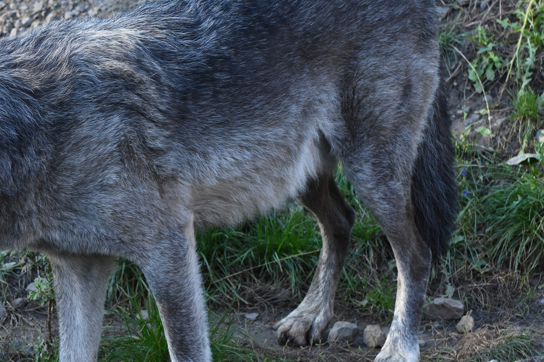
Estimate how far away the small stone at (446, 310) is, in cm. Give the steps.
Edge pixels: (423, 307), (464, 310)
Physical size ≈ 24.2 cm
Size in the image = √((464 - 423)² + (310 - 307)²) = 41 px
Focal length ≈ 770 px
Distance = focal length × physical size / size in the image = 770 × 24.2 / 41 = 454.5 cm
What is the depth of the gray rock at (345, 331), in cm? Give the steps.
Edge pixels: (329, 332), (359, 332)
Physical size ≈ 17.7 cm
Size in the image = 359 - 329 = 30 px
Distance = focal length × physical size / size in the image = 770 × 17.7 / 30 = 454.3 cm
